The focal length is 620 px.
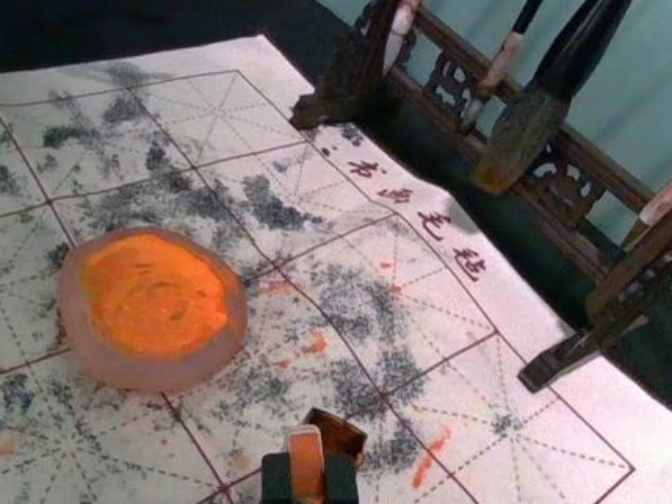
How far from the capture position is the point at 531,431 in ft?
1.10

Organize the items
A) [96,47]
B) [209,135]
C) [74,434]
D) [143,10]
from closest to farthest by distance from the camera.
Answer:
[74,434] → [209,135] → [96,47] → [143,10]

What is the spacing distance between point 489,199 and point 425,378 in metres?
0.18

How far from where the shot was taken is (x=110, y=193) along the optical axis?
1.215 feet

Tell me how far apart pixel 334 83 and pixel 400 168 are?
8.0 centimetres

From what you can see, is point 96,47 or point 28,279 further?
point 96,47

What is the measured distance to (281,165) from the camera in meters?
0.44

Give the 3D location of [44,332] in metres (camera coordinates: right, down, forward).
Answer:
(-0.144, 0.040, 0.292)

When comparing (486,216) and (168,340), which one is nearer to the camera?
(168,340)

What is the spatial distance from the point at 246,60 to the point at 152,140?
0.14 metres

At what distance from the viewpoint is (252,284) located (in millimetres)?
353

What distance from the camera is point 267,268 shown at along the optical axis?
1.193ft

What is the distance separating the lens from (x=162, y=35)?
0.52 m

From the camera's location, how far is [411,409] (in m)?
0.32

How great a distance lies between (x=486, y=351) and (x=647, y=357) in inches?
4.45

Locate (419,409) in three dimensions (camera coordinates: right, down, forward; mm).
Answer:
(43, 82, 322)

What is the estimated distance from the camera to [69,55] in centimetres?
45.9

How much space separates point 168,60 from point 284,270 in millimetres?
234

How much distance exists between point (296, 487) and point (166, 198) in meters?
0.27

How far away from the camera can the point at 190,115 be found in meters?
0.45

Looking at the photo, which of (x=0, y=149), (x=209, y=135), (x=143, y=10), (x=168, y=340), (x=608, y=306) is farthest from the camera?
(x=143, y=10)

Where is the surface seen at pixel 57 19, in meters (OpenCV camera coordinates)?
(-0.227, -0.190, 0.488)

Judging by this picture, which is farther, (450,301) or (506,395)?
(450,301)
